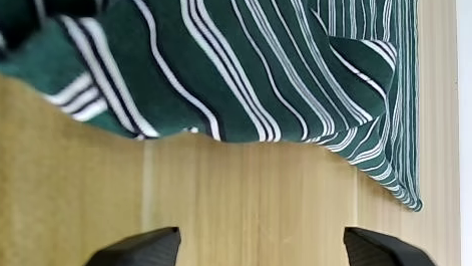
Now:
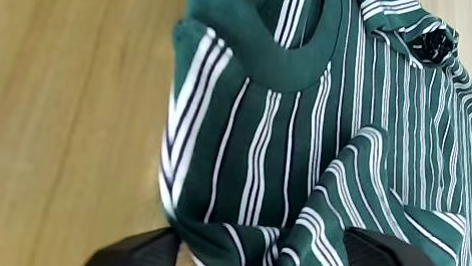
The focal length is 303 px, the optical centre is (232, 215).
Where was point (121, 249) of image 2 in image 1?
on the gripper
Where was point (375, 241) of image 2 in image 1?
on the gripper
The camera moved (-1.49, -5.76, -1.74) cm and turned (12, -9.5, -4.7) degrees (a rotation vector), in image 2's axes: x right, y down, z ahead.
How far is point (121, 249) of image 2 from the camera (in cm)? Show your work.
Same point in image 1: it moves with the camera, so can't triangulate
Depth by eye ≈ 7.3 cm
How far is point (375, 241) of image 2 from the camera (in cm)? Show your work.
Same point in image 1: it moves with the camera, so can't triangulate
Depth by eye ≈ 7.8 cm
